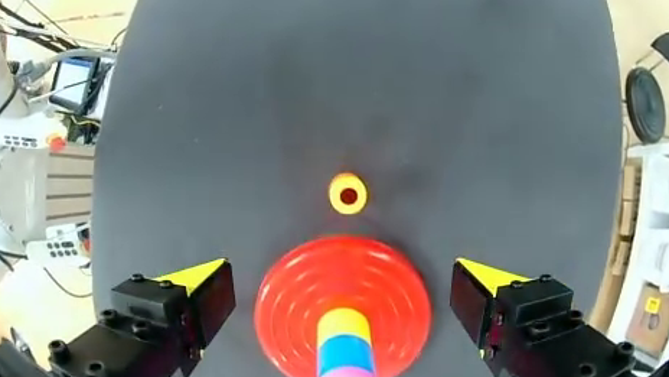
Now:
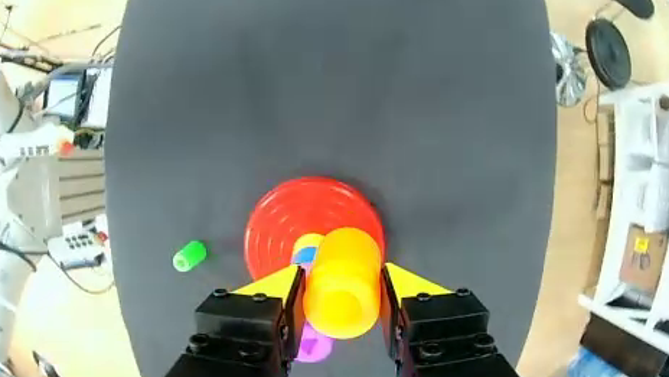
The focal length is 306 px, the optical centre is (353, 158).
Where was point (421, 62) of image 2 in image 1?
[494, 102]
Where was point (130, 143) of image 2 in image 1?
[126, 150]
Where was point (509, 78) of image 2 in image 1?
[581, 132]
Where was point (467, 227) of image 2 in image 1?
hidden
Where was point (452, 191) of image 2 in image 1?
[508, 258]
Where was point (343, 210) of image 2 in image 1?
[382, 280]
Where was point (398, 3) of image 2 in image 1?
[472, 27]
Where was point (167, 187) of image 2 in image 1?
[164, 212]
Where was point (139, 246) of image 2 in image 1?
[124, 272]
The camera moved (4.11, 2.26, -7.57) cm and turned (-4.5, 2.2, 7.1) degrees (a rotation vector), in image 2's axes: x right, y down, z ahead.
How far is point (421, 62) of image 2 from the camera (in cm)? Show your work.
Same point in image 1: (494, 102)
Lens distortion: too large to triangulate
Depth by eye ≈ 37.1 cm
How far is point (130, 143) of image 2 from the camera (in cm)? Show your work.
Same point in image 1: (126, 150)
Lens distortion: too large to triangulate
Depth by eye ≈ 34.3 cm
